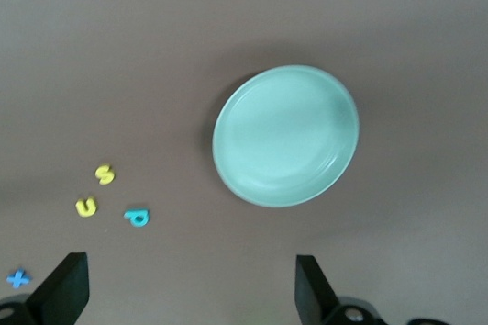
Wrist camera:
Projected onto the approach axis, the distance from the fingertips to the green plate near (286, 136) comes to 33.2 centimeters.
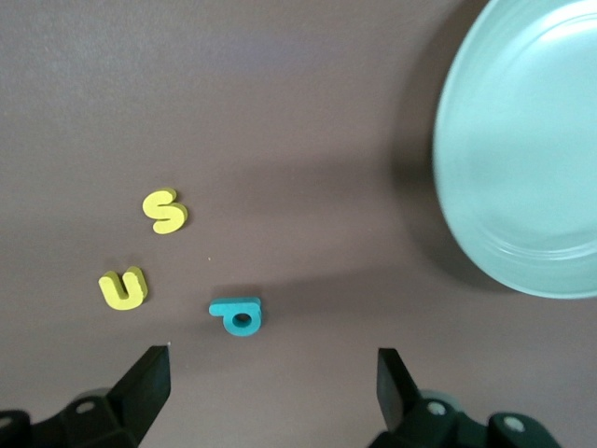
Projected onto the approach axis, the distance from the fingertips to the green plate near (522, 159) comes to 5.9 centimeters.
